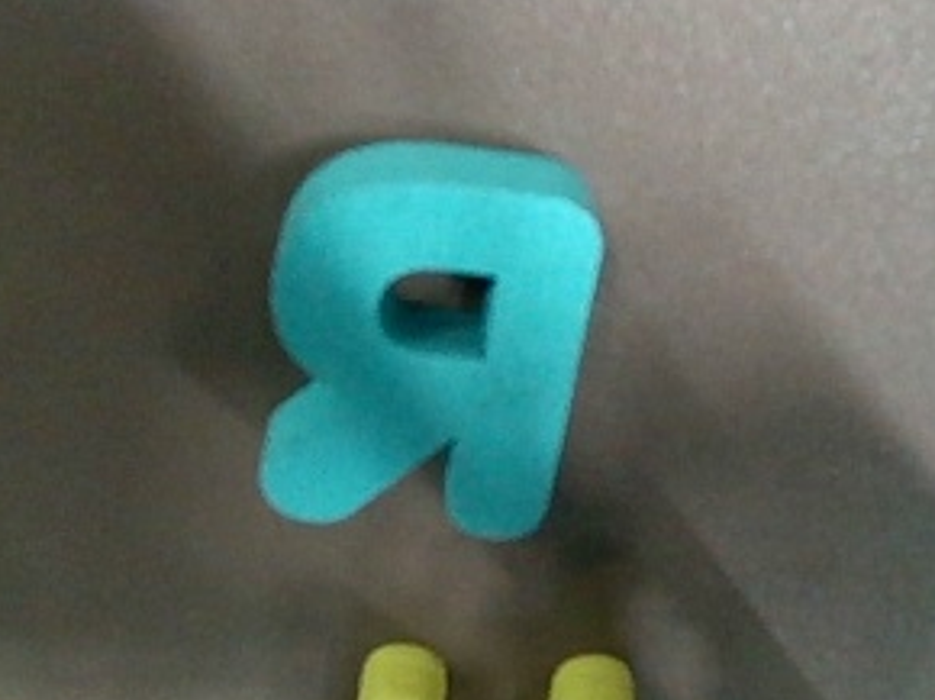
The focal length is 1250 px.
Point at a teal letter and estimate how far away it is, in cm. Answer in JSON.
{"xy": [414, 379], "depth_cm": 10.3}
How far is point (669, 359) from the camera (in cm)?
11.3
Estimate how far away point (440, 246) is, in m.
0.097
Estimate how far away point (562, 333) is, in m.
0.102
